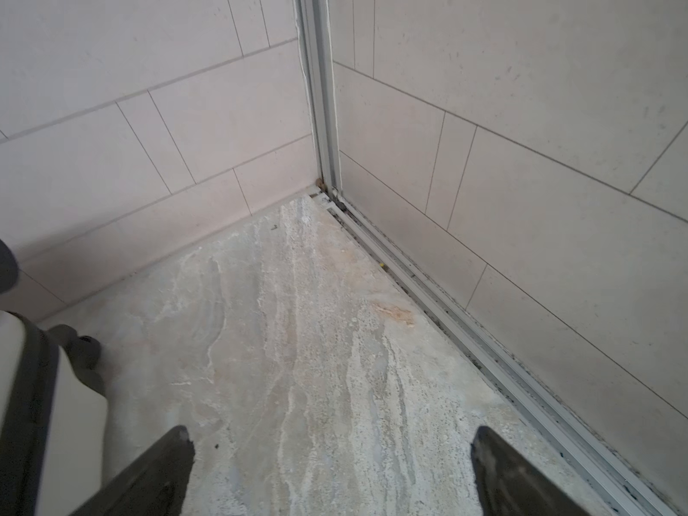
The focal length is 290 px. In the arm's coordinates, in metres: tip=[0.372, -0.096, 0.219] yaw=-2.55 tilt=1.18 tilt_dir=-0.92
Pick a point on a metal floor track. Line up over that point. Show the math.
Metal floor track: at (462, 321)
Spot straight below the gripper: (357, 504)
Offset right in the image ≈ 0.150 m
Offset up in the image ≈ 0.178 m
Image right, in the arm's axes = (cos(yaw), sin(yaw)) = (cos(-2.55), sin(-2.55)) = (-0.830, -0.558)
Image up, in the arm's axes = (-sin(yaw), cos(yaw)) = (0.558, -0.830)
Move = offset right × image right + offset up × image up = 0.150 × (-0.830, -0.558) + 0.178 × (0.558, -0.830) = (-0.025, -0.231) m
Target = tip + move = (0.372, -0.096) + (-0.025, -0.231) = (0.347, -0.327) m
Length of the move = √((-0.025)² + (-0.231)²) = 0.232 m
Lined up already (within 0.02 m)? 0.232 ≥ 0.02, so no
